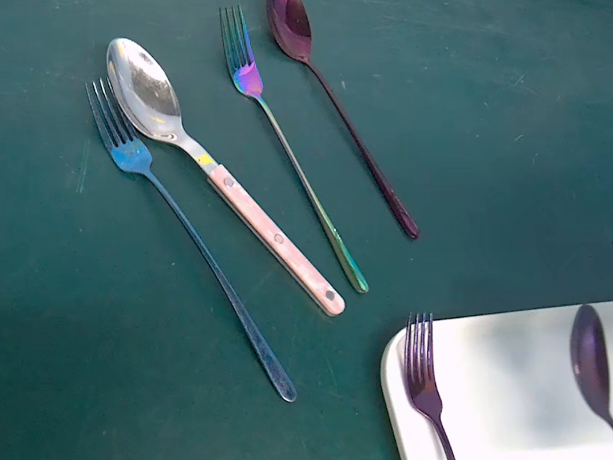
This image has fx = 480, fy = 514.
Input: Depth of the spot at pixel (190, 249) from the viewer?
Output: 278 millimetres
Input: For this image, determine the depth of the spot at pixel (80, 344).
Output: 226 millimetres
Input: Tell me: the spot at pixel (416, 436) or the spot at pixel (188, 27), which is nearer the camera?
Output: the spot at pixel (416, 436)
